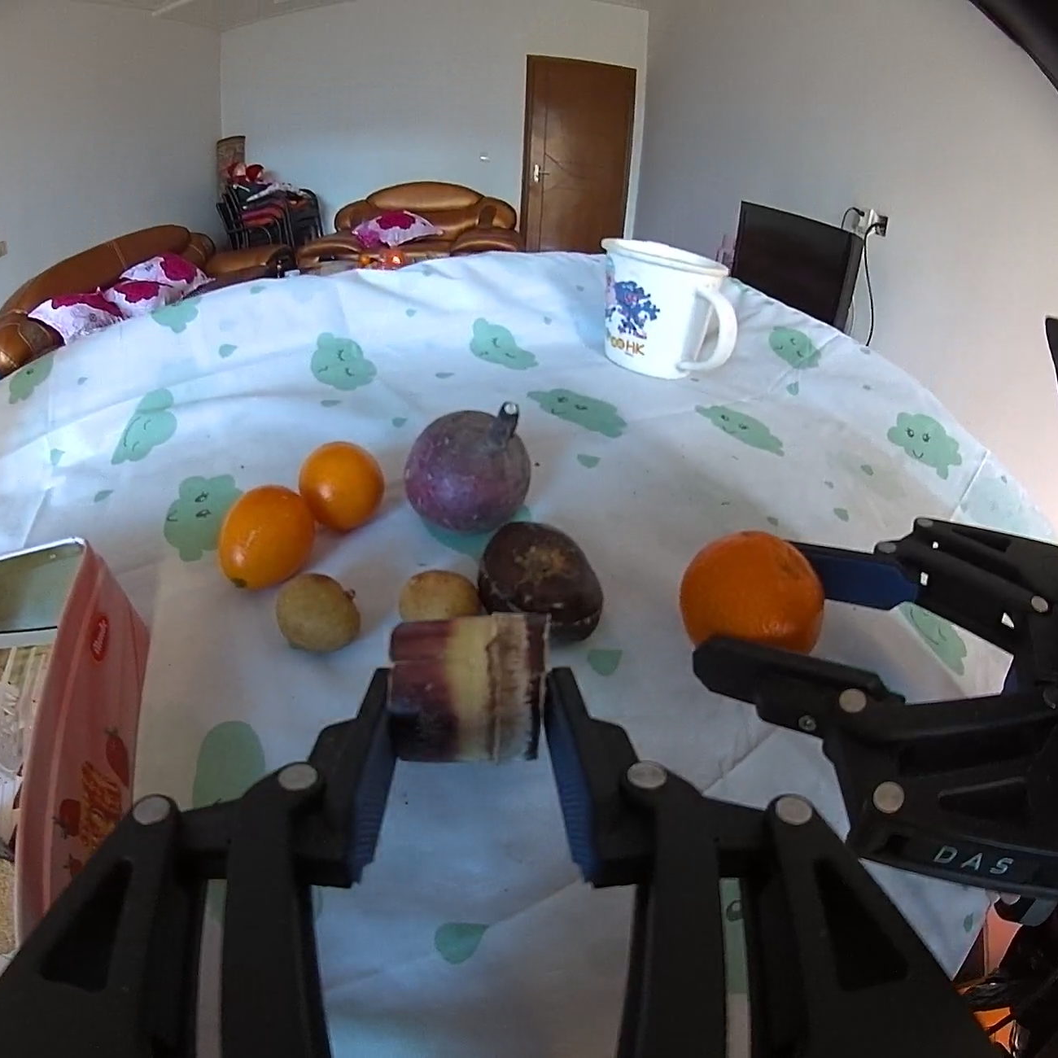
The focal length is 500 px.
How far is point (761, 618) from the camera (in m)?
0.117
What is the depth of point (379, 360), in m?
0.338
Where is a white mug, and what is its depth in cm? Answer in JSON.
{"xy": [660, 291], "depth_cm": 29.6}
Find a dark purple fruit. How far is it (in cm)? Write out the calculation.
Location: (466, 468)
Endpoints: (404, 483), (530, 461)
Apparent size = sqrt((530 - 404)^2 + (483 - 461)^2) = 128 px
Real size: about 5.0 cm
Depth = focal length * real size / apparent size = 500 * 5.0 / 128 = 19.5 cm
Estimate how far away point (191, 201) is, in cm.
262.2
